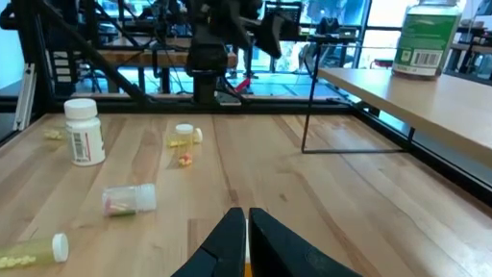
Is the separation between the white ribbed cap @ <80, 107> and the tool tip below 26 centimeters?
No
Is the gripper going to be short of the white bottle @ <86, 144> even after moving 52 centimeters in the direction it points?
No
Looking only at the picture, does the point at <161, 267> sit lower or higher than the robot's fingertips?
Lower
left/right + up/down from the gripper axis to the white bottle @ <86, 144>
8.6 inches left, then 2.9 inches down
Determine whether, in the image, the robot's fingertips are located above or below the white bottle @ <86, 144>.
Below
